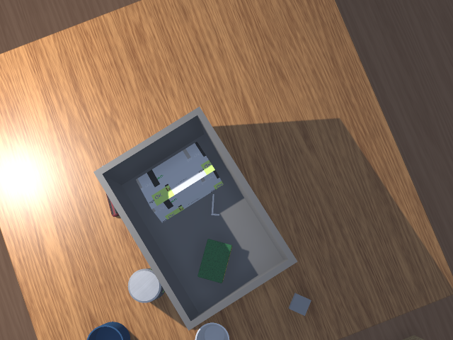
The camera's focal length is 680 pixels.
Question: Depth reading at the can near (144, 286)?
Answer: 4.9 feet

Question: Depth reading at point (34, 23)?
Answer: 8.3 feet

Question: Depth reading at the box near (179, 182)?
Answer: 5.0 feet

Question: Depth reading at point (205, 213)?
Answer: 5.3 feet

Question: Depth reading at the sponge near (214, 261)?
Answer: 5.1 feet

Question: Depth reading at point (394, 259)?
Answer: 5.2 feet

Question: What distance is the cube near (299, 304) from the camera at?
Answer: 5.0 feet

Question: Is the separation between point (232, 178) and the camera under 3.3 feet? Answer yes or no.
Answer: No

